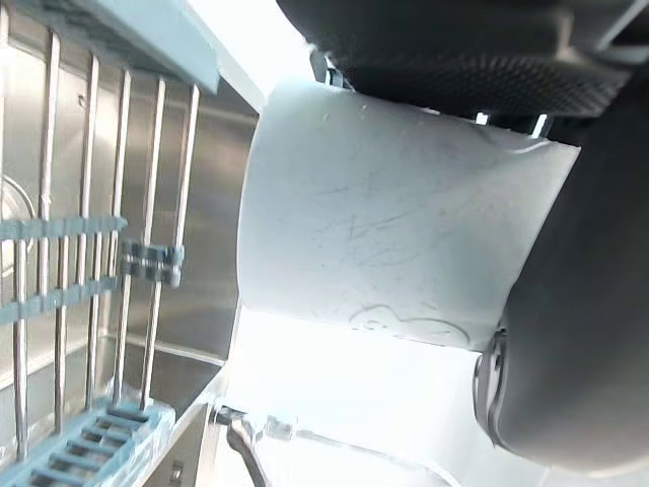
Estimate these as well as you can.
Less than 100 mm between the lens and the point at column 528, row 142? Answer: yep
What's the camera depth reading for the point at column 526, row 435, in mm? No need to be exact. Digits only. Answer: 67
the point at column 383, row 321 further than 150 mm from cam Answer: nope
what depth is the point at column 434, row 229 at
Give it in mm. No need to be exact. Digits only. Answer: 65
